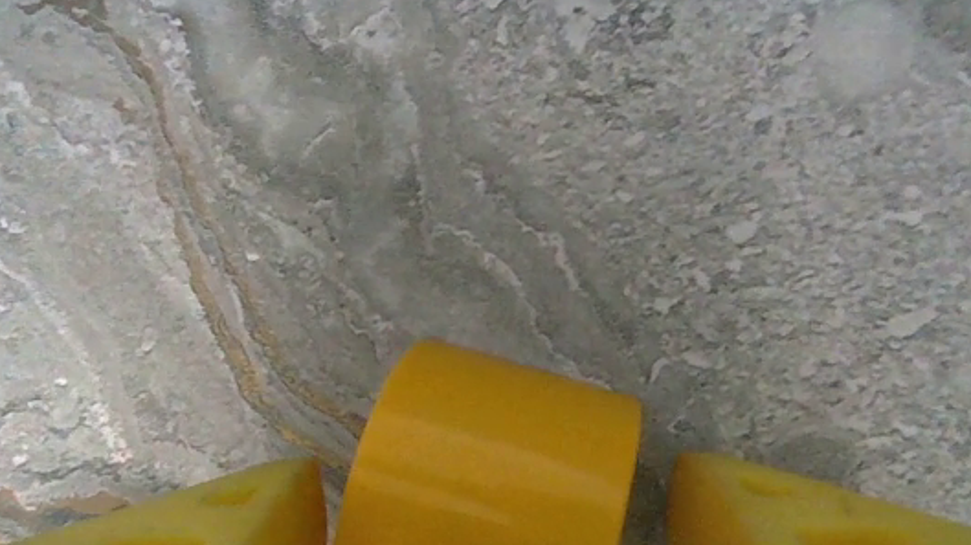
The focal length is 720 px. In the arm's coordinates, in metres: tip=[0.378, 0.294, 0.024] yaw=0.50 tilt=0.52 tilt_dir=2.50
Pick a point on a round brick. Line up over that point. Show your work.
Round brick: at (491, 448)
Where the gripper would land: (500, 490)
Gap right in the picture ≈ 0.003 m
Gap up in the picture ≈ 0.010 m
Picture right, in the arm's axes = (cos(yaw), sin(yaw)) = (cos(0.50), sin(0.50)) = (0.878, 0.479)
Picture up, in the arm's axes = (-sin(yaw), cos(yaw)) = (-0.479, 0.878)
Move = gap right × picture right + gap up × picture up = 0.003 × (0.878, 0.479) + 0.010 × (-0.479, 0.878) = (-0.002, 0.010) m
Goal = tip + move = (0.378, 0.294) + (-0.002, 0.010) = (0.376, 0.304) m
Distance to move = √((-0.002)² + 0.010²) = 0.010 m
Lined up already (within 0.02 m)? 0.010 < 0.02, so yes
